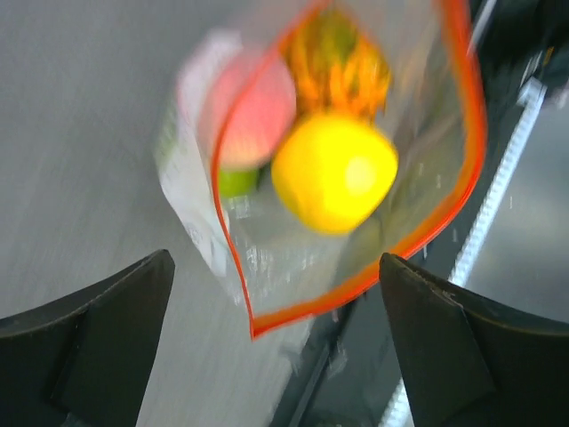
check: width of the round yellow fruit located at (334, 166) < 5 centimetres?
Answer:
No.
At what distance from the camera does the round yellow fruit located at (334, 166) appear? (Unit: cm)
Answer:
20.0
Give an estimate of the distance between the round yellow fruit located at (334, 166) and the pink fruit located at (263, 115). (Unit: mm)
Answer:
53
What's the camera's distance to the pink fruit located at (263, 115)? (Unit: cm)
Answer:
20.9
